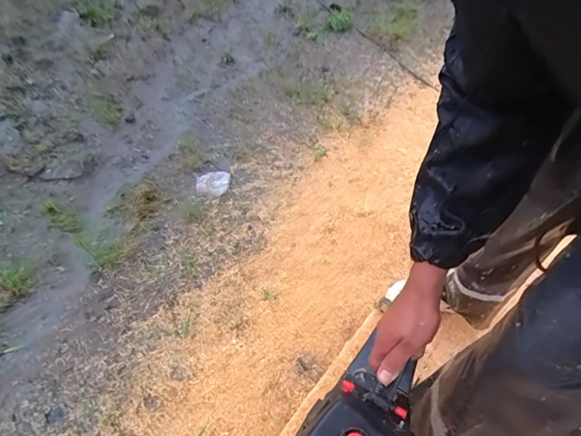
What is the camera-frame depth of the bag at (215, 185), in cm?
153.5
